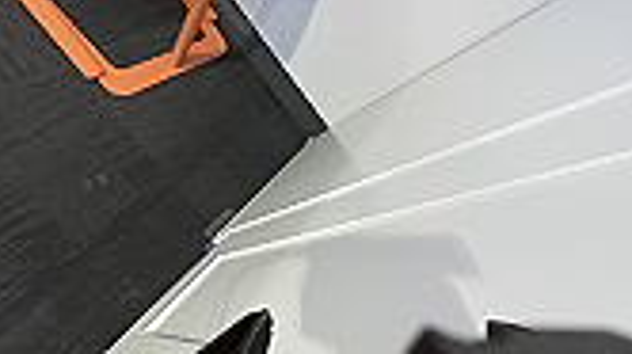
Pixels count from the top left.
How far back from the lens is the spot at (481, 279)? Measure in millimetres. 251
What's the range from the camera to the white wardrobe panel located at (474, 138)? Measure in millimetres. 425
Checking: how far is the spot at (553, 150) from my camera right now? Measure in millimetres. 311
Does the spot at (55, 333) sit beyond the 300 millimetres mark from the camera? yep
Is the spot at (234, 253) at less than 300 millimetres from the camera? nope
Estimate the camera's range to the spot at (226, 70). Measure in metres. 1.047
